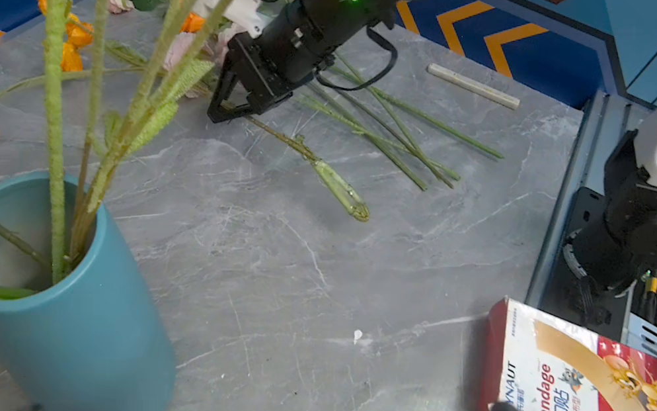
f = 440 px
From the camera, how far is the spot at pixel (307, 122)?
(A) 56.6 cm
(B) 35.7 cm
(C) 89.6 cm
(A)

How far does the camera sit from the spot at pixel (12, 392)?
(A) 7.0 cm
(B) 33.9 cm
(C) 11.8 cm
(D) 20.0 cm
(B)

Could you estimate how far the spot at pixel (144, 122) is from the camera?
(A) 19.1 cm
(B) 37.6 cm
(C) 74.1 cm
(A)

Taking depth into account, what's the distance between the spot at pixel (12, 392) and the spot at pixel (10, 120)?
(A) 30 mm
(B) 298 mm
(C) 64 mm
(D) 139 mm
(B)

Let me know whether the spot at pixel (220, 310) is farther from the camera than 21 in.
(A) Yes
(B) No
(B)

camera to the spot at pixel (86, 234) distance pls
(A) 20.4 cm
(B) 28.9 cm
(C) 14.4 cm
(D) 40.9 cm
(A)

